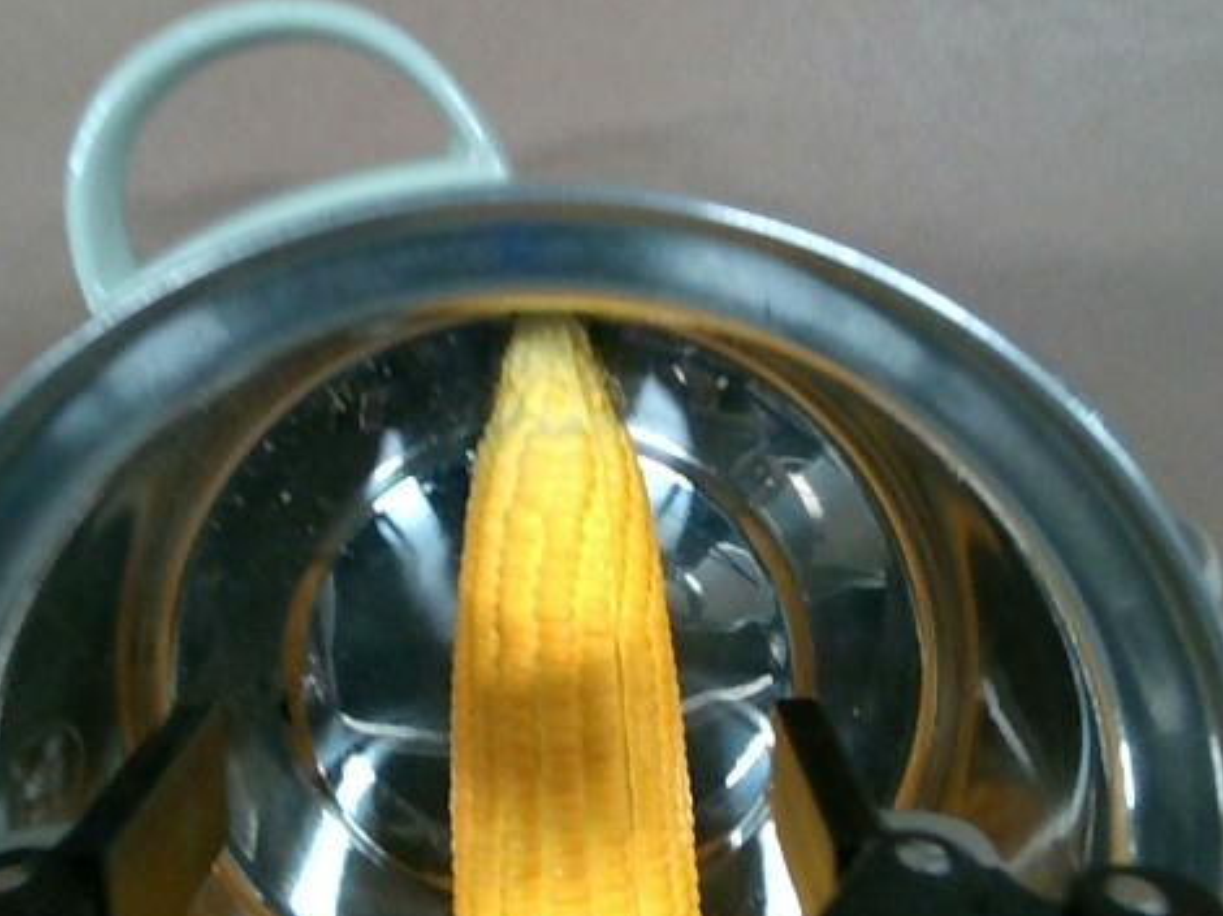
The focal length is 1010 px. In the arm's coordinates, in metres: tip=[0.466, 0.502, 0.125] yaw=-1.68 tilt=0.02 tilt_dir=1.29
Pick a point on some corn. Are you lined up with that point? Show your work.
Corn: pixel (568, 638)
Spot straight below the gripper: (507, 687)
Offset right in the picture ≈ 0.011 m
Offset up in the picture ≈ 0.008 m
Picture right, in the arm's axes = (cos(yaw), sin(yaw)) = (cos(-1.68), sin(-1.68)) = (-0.109, -0.994)
Picture up, in the arm's axes = (-sin(yaw), cos(yaw)) = (0.994, -0.109)
Move = offset right × picture right + offset up × picture up = 0.011 × (-0.109, -0.994) + 0.008 × (0.994, -0.109) = (0.007, -0.012) m
Target = tip + move = (0.466, 0.502) + (0.007, -0.012) = (0.473, 0.490) m
Length of the move = √(0.007² + (-0.012)²) = 0.014 m
Lined up (within 0.02 m)? 0.014 < 0.02, so yes
